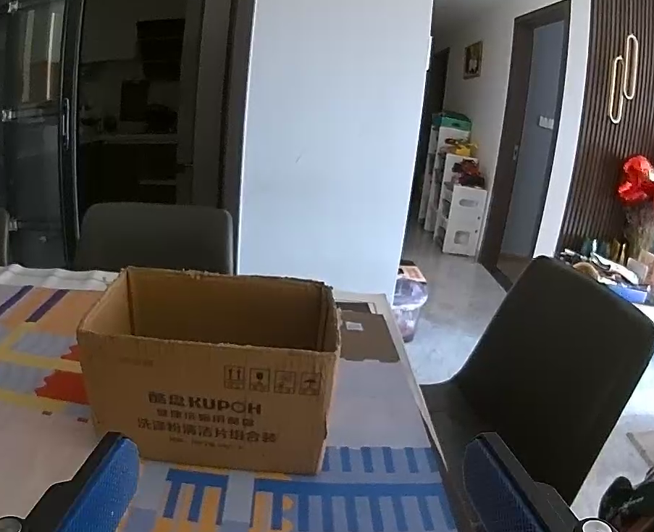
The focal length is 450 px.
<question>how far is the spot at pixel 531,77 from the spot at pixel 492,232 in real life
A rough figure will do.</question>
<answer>1.4m</answer>
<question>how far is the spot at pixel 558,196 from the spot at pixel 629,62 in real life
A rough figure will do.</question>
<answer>1.0m</answer>
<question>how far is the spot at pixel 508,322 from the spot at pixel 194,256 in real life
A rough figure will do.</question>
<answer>0.7m</answer>
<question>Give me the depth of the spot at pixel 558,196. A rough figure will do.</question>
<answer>2.4m</answer>
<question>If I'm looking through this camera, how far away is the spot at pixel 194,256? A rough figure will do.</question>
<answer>0.9m</answer>
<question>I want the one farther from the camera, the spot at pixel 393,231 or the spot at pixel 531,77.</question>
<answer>the spot at pixel 531,77</answer>
